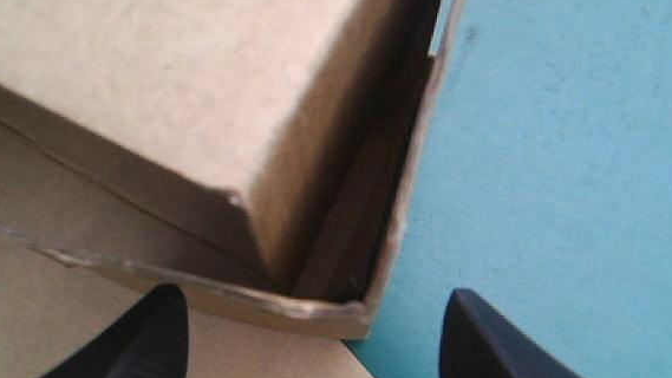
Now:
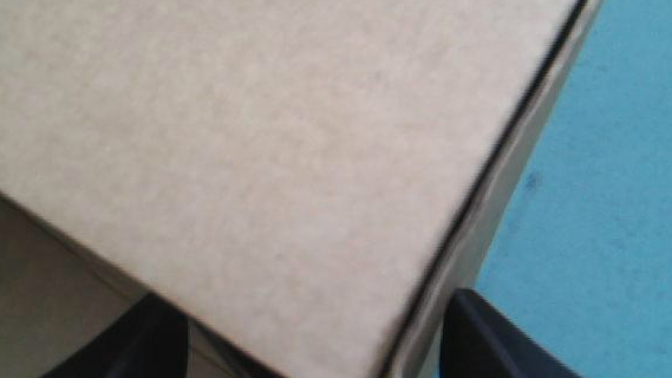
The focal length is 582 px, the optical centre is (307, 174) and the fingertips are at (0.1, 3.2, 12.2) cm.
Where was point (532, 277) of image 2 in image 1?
[469, 126]
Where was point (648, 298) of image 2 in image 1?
[578, 137]
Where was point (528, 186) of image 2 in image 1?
[467, 39]
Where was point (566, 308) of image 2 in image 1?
[501, 153]
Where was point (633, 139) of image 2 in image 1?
out of view
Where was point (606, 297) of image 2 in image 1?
[539, 139]
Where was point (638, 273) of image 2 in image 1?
[569, 114]
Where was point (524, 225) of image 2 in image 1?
[464, 77]
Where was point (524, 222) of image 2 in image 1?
[464, 75]
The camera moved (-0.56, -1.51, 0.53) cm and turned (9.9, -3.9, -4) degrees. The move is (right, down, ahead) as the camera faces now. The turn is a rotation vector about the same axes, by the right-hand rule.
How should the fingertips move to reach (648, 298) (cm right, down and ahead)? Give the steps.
Match in image 1: (578, 137)
Lens distortion: small, but the shift is too small to rely on once the turn is undone
Depth by eye: about 25.1 cm
Right of the camera: about 14.5 cm
Down from the camera: about 5.3 cm
Offset = (right, down, depth) - fingertips = (14.5, 5.3, 25.1) - (0.1, 3.2, 12.2) = (14.4, 2.1, 12.9) cm
Between the fingers? no
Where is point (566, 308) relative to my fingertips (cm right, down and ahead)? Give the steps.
Match in image 1: (501, 153)
Lens distortion: small
With the camera's turn undone = (501, 153) rotated by (-9.9, 3.9, 4) degrees = (546, 270)
Shift in y = 270 - 308 = -38 px
Pixels from centre = 270 - 174 = 96 px
Depth = (focal length * move down - pixels from centre * move ahead) / shift = (582 * (-1.51) - 96 * 0.53) / (-38) = (-878.82 - 50.88) / (-38) = -929.7 / (-38) = 24.5 cm
Right of the camera = (x - centre x) * depth / focal length = (566 - 307) * 24.5 / 582 = 10.9 cm
Down from the camera = (y - centre y) * depth / focal length = (308 - 174) * 24.5 / 582 = 5.6 cm
Offset = (right, down, depth) - fingertips = (10.9, 5.6, 24.5) - (0.1, 3.2, 12.2) = (10.8, 2.4, 12.3) cm
Between the fingers? no
